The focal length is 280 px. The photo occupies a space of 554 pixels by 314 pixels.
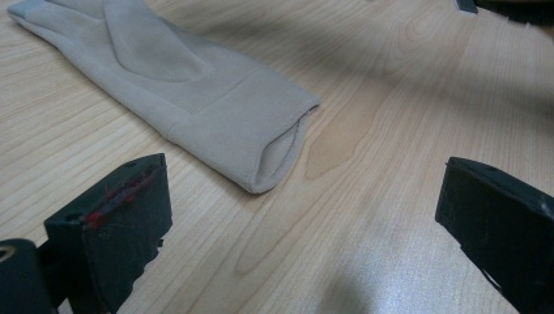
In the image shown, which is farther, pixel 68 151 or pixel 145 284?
pixel 68 151

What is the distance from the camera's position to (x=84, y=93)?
0.562 feet

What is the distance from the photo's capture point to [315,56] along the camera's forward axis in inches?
9.06

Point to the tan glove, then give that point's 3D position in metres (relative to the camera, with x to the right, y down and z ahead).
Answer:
(196, 98), at (-0.051, -0.037, 0.178)

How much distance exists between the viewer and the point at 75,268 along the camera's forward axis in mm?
55

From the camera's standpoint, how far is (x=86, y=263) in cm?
5.4

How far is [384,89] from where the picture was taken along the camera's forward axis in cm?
21.0

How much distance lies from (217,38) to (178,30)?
3.2 centimetres

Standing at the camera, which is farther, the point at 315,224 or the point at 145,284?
the point at 315,224

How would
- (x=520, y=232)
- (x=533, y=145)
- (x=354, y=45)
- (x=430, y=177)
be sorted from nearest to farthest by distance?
(x=520, y=232), (x=430, y=177), (x=533, y=145), (x=354, y=45)

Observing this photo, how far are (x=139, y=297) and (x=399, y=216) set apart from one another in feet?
0.387

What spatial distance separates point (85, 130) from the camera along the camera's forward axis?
15.2cm

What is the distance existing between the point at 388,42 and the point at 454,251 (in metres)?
0.202

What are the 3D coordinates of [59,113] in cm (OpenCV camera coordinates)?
(-12.3, -2.5, 15.8)

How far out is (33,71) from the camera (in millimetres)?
180

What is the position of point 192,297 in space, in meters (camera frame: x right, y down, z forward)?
(-0.031, 0.052, 0.105)

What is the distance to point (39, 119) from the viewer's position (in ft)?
0.505

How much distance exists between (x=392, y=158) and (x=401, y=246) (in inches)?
2.14
